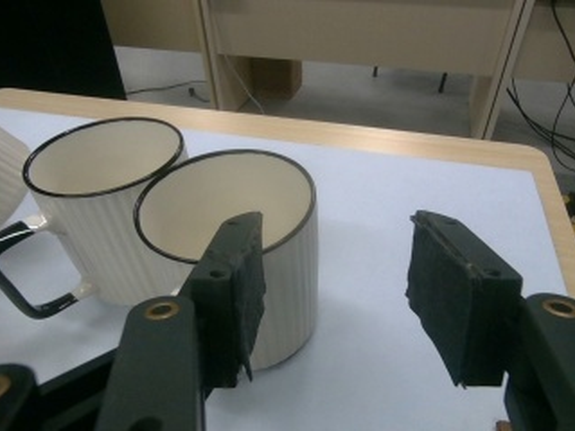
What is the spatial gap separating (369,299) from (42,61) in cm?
154.0

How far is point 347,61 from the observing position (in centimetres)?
158.2

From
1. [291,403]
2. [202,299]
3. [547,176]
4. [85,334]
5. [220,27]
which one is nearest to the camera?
[202,299]

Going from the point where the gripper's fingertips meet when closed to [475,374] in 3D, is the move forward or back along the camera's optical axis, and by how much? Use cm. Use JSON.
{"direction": "back", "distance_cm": 3.7}

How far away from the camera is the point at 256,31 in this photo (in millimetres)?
1615

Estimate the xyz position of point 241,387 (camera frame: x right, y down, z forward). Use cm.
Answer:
(-2.5, 9.4, 21.5)

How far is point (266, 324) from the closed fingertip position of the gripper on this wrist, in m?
0.095

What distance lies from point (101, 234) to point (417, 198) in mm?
247

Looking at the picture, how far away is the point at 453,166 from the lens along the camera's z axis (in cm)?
37.1

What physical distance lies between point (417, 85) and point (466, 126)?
51.6cm

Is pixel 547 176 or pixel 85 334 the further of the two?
pixel 547 176

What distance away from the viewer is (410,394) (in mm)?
206

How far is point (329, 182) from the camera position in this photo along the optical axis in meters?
0.360

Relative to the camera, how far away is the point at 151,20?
1.742 meters

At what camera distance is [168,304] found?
0.231 ft

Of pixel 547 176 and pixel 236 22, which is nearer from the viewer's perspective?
pixel 547 176

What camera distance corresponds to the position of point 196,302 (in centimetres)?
7.5

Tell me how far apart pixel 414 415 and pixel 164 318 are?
0.179 metres

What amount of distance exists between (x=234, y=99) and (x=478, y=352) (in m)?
2.039

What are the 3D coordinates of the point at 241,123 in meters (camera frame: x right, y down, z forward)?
(-0.058, -0.119, 0.507)

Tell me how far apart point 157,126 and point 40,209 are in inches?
3.32

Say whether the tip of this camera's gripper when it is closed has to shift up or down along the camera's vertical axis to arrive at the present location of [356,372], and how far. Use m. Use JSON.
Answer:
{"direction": "down", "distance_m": 0.082}

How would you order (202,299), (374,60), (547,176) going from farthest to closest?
(374,60)
(547,176)
(202,299)

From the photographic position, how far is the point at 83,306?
26.5 centimetres

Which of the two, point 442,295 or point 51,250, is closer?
point 442,295

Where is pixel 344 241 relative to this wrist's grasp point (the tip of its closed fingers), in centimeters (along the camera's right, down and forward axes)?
(3.0, 1.3, 18.7)

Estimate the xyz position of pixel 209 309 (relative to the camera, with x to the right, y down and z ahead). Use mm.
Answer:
(-15, 18, 75)
